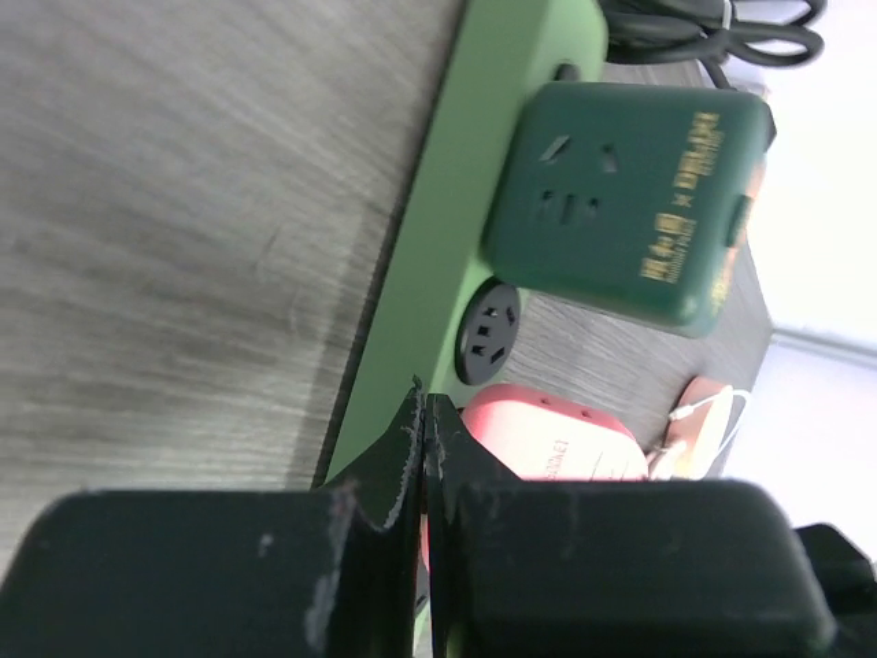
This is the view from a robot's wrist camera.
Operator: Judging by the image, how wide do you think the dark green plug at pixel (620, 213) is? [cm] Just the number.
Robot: 6.4
